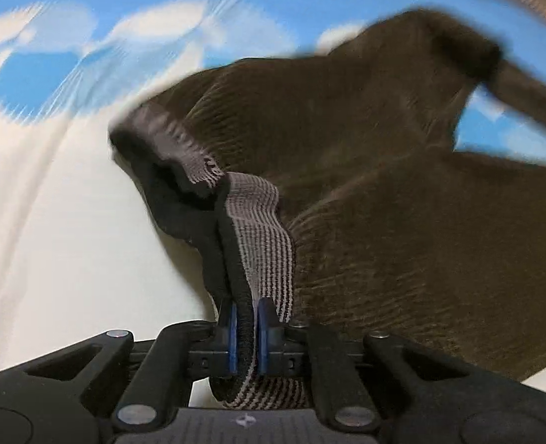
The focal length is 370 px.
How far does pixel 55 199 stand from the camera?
30.2 centimetres

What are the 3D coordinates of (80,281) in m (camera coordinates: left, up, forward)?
(0.154, -0.049, 0.265)

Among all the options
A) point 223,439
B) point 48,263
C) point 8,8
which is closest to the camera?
point 223,439

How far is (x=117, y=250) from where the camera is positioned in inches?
11.20

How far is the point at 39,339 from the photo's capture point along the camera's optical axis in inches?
9.19

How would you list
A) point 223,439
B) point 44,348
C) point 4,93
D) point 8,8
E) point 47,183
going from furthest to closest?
point 8,8 > point 4,93 > point 47,183 > point 44,348 > point 223,439

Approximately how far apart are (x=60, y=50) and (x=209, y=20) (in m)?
0.231

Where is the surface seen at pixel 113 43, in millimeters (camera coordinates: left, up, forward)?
(222, 254, 443)

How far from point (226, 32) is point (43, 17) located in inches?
13.38

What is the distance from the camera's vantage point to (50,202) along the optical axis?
29.9 centimetres

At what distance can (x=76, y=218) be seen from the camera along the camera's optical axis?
11.60 inches

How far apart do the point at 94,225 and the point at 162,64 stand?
24.5 cm

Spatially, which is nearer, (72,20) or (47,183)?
(47,183)

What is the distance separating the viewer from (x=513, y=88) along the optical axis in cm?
48.6

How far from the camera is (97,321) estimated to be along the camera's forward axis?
0.822 feet

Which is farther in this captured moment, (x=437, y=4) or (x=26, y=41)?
(x=437, y=4)

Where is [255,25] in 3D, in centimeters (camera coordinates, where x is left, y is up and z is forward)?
(2.4, 30.0, 50.7)

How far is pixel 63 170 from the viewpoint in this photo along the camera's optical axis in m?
0.320

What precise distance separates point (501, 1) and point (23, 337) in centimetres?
138.1

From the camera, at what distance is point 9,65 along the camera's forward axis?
15.84 inches

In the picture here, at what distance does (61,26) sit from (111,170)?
0.353 metres

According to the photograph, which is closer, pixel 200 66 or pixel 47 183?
pixel 47 183

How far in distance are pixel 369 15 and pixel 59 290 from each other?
2.136ft
